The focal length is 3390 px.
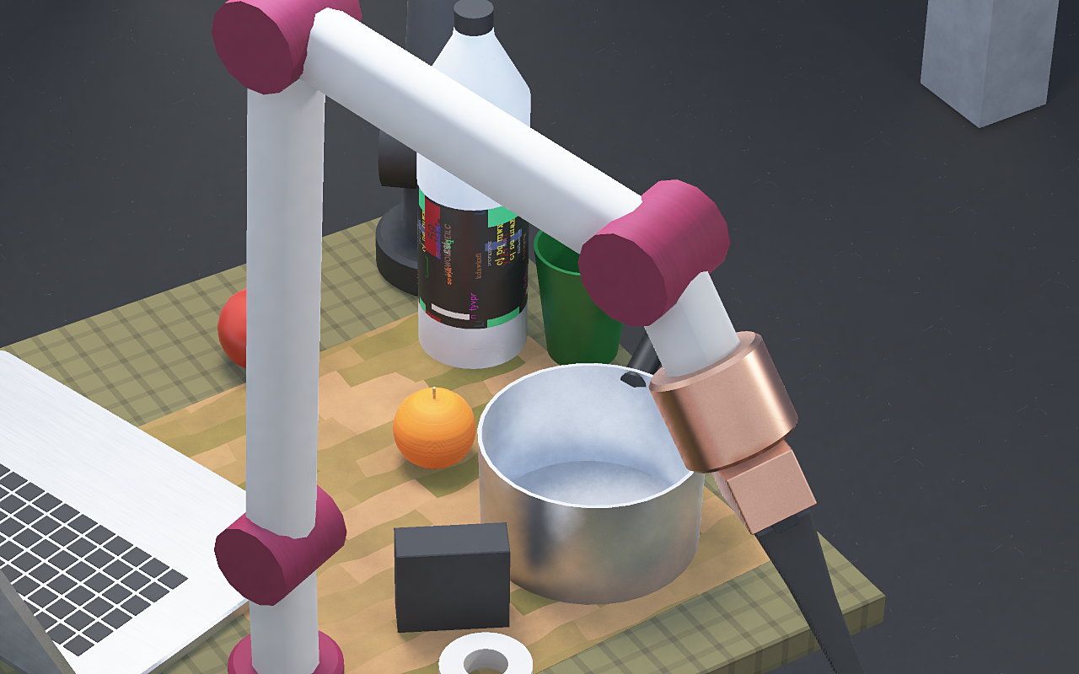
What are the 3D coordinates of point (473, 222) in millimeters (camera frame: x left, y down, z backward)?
(51, -88, -2626)

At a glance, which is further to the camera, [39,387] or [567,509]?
[39,387]

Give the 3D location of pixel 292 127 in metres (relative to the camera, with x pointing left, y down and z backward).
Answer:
(0.151, -0.128, -2.075)

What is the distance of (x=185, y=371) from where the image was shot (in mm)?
2705

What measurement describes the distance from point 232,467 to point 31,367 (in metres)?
0.198

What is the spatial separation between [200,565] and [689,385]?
64.0 centimetres

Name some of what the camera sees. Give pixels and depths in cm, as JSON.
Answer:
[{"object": "pot", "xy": [588, 462], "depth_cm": 261.5}]

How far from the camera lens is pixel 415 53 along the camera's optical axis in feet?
8.869

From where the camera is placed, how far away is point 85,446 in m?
2.610

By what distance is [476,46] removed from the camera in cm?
256.2

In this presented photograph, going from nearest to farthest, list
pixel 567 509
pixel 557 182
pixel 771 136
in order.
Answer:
pixel 557 182 < pixel 567 509 < pixel 771 136

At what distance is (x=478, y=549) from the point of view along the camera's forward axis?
2.426 metres

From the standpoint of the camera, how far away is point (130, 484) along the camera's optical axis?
257.4 centimetres

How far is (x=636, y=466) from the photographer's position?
8.558ft

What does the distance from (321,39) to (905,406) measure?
2106mm

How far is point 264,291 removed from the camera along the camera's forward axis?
215.8 centimetres

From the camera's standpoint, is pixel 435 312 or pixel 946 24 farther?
pixel 946 24

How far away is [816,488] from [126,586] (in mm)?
1561
